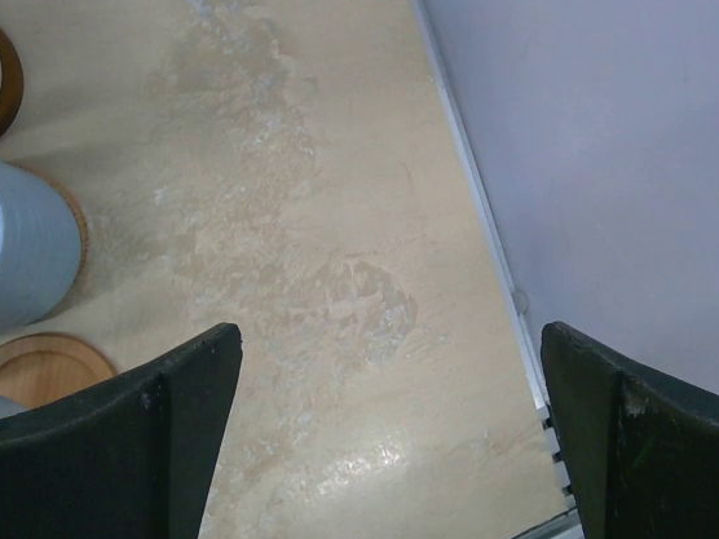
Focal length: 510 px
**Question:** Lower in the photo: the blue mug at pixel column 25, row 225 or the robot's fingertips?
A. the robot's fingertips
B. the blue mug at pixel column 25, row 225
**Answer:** A

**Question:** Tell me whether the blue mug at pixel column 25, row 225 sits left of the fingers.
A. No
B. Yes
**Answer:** B

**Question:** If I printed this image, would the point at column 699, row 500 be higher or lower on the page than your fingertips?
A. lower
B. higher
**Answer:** A

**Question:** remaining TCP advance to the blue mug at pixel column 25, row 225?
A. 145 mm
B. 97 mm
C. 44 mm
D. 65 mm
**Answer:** B

